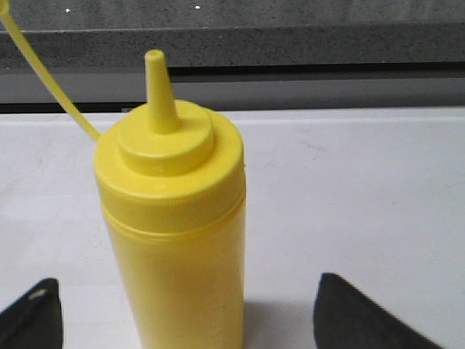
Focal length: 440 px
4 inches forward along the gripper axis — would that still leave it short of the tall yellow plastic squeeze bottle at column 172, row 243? No
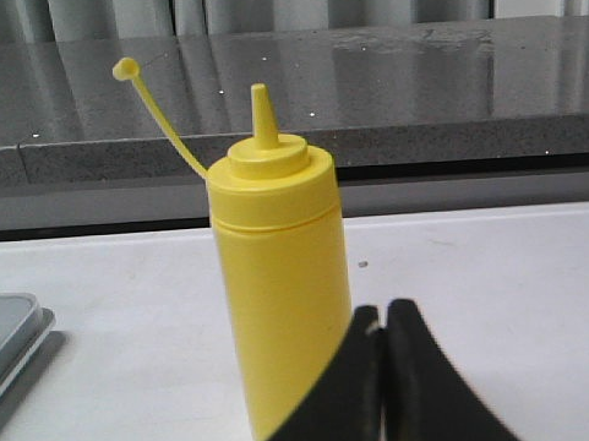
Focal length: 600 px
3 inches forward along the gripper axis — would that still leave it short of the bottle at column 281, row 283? Yes
